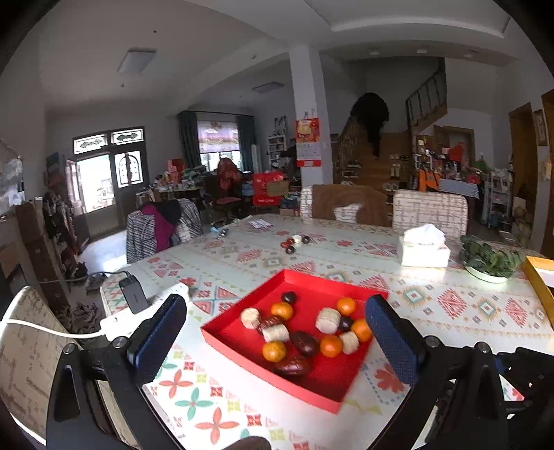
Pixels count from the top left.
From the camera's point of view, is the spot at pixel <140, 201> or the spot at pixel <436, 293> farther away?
The spot at pixel <140, 201> is further.
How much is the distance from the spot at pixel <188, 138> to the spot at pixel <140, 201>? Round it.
About 8 ft apart.
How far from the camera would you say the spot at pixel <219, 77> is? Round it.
10 ft from the camera.
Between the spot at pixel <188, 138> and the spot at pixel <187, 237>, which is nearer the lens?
That would be the spot at pixel <187, 237>.
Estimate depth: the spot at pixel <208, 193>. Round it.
Roughly 12 ft from the viewpoint.
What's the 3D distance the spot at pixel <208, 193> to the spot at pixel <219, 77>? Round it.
My estimate is 8 ft.
